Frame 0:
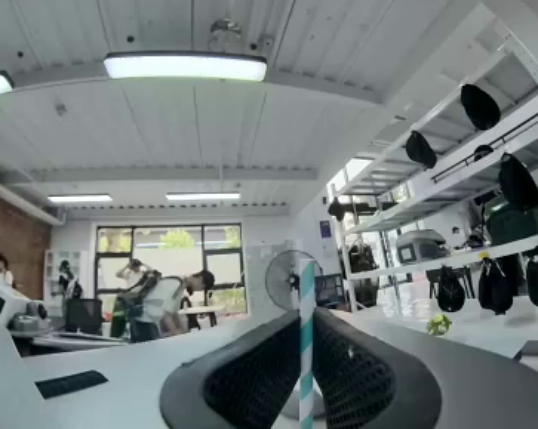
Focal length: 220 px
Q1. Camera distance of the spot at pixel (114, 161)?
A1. 10.2 ft

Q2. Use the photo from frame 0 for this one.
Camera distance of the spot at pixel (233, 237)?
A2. 17.0 ft

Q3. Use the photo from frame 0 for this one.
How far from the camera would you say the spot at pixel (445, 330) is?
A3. 2.4 ft

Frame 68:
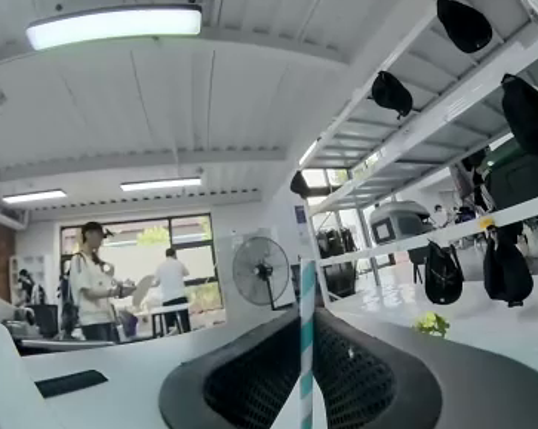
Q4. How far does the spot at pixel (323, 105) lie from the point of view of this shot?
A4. 7.8 ft

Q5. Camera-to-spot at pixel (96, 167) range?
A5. 9.3 ft

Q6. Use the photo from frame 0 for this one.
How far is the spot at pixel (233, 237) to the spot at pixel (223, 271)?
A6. 2.6 ft

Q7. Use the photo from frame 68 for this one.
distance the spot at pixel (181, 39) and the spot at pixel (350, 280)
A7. 8.9 ft

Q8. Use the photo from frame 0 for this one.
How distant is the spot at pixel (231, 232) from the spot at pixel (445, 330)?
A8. 15.6 ft

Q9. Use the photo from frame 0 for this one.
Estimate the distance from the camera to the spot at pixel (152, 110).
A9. 7.3 ft

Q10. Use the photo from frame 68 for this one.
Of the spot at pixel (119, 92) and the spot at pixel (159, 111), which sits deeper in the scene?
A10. The spot at pixel (159, 111)

